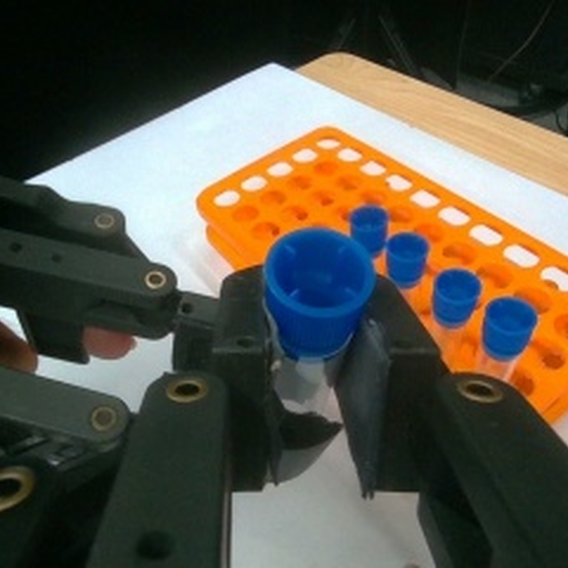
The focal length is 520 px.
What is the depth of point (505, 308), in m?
0.173
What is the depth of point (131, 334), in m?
0.133
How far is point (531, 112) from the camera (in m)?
1.503
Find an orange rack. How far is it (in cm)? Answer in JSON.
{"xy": [325, 173], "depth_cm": 36.0}
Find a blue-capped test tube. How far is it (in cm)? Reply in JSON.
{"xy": [408, 247], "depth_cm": 19.9}
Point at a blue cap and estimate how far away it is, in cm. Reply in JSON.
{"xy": [510, 318], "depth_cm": 17.1}
